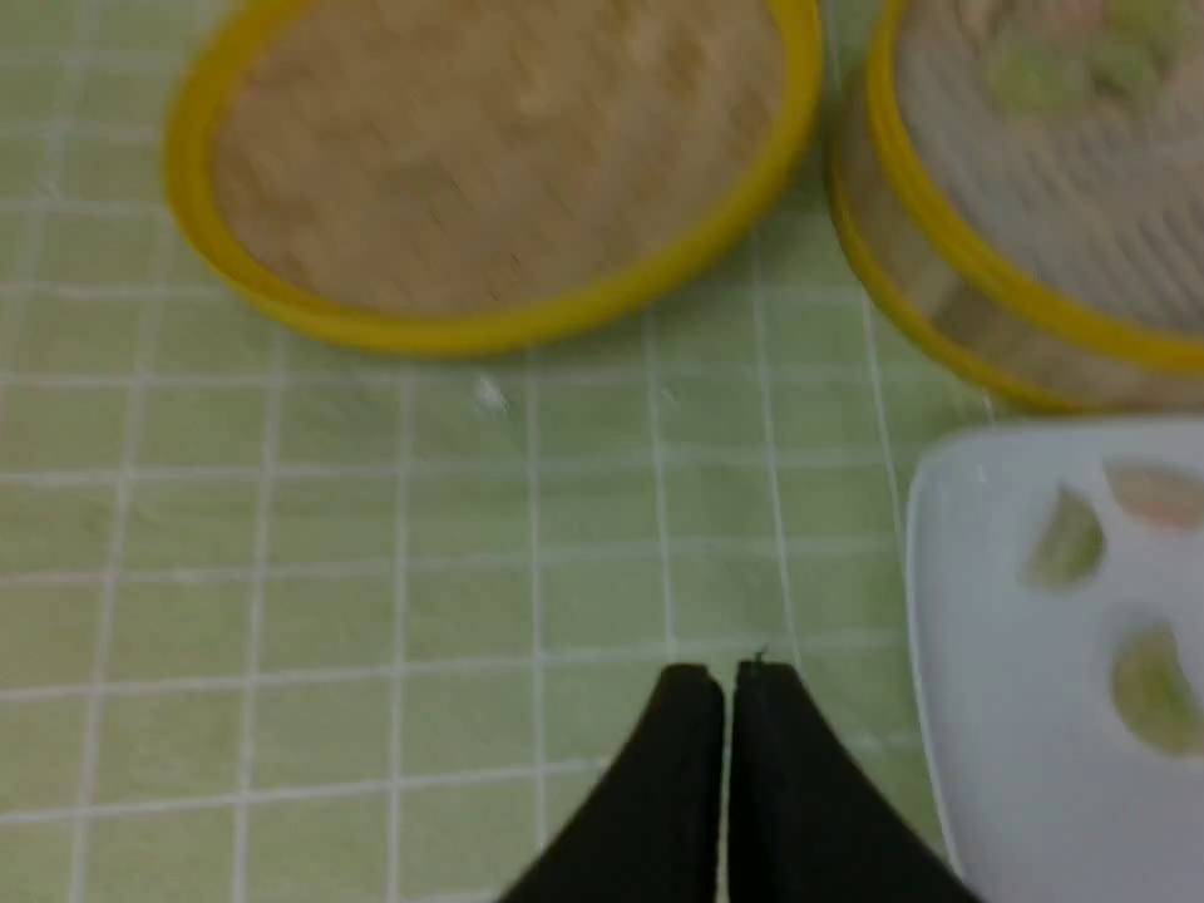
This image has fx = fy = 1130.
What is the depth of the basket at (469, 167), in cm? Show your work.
Physical size ≈ 24.2 cm
Edge pixels: (166, 178), (789, 178)
Size in pixels = 789 - 166 = 623 px
Distance = focal length · physical size / size in pixels = 1130 · 24.2 / 623 = 43.9 cm
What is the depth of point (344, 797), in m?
0.376
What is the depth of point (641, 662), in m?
0.406
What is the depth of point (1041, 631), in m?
0.430
